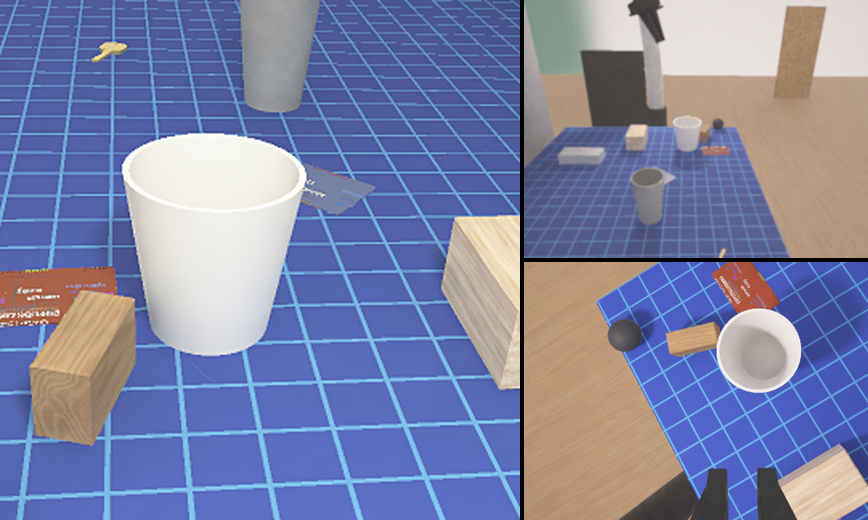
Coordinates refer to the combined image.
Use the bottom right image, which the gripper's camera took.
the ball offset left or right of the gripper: Left: 140 mm
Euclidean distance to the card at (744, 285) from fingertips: 369 mm
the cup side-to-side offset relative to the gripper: Right: 26 mm
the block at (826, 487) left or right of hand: Right
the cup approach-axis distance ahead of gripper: 328 mm
